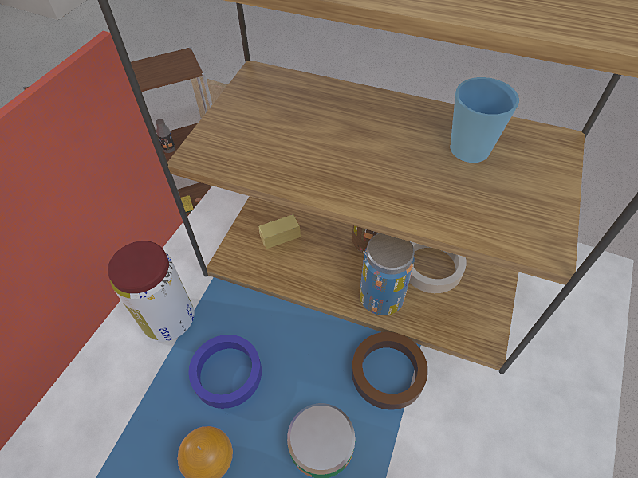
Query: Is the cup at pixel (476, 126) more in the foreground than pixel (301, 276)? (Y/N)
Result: Y
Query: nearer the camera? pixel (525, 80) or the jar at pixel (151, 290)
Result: the jar at pixel (151, 290)
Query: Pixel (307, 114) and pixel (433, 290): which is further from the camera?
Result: pixel (433, 290)
